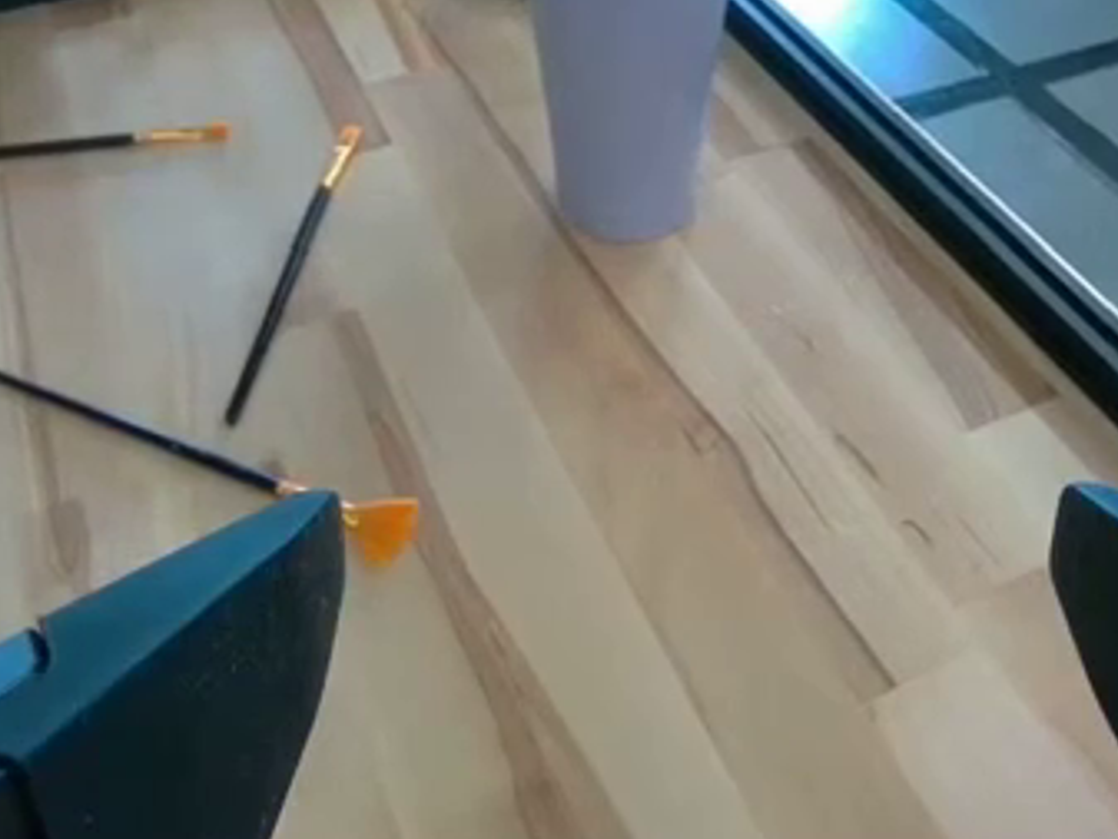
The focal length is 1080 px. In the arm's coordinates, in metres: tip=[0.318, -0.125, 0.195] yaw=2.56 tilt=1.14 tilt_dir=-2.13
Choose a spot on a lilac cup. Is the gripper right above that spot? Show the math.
Lilac cup: at (628, 51)
Spot straight below the gripper: below the picture
Gap right in the picture ≈ -0.015 m
Gap up in the picture ≈ 0.276 m
Picture right, in the arm's axes = (cos(yaw), sin(yaw)) = (cos(2.56), sin(2.56)) = (-0.836, 0.549)
Picture up, in the arm's axes = (-sin(yaw), cos(yaw)) = (-0.549, -0.836)
Move = gap right * picture right + gap up * picture up = -0.015 * (-0.836, 0.549) + 0.276 * (-0.549, -0.836) = (-0.139, -0.239) m
Target = tip + move = (0.318, -0.125) + (-0.139, -0.239) = (0.179, -0.364) m
Length of the move = sqrt((-0.139)^2 + (-0.239)^2) = 0.276 m
Lined up (within 0.02 m)? 0.276 >= 0.02, so no
